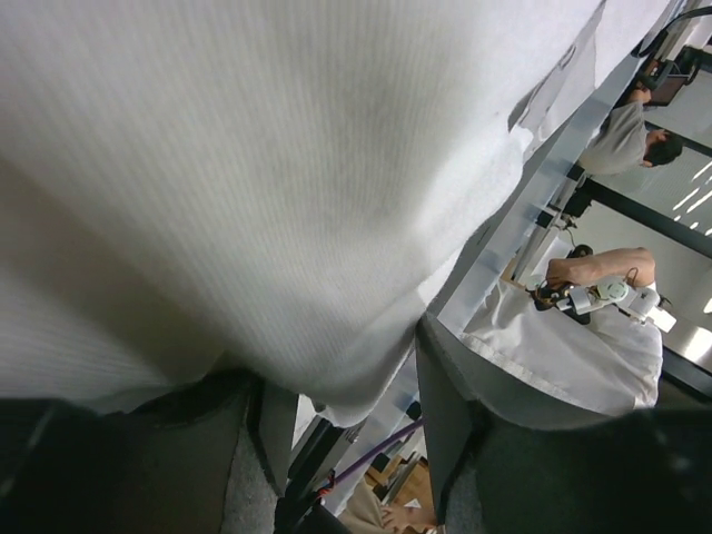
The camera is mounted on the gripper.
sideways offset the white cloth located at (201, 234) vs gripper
About 2.3 cm left, I think.
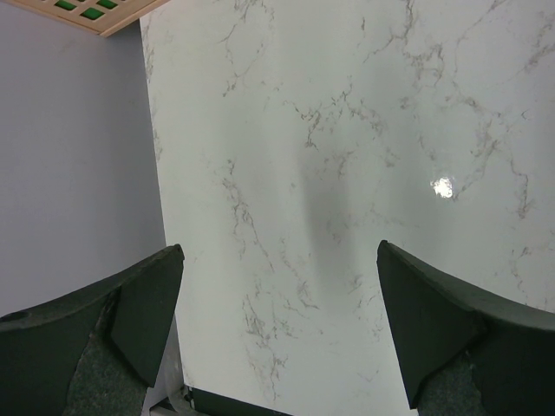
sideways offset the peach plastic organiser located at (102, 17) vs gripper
About 16.4 cm left, I think.
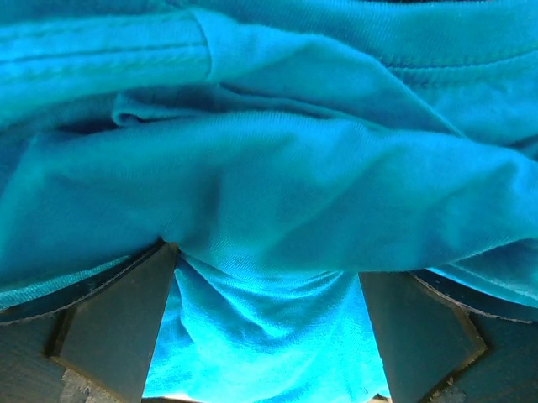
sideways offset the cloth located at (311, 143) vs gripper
About 1.4 cm right, I think.
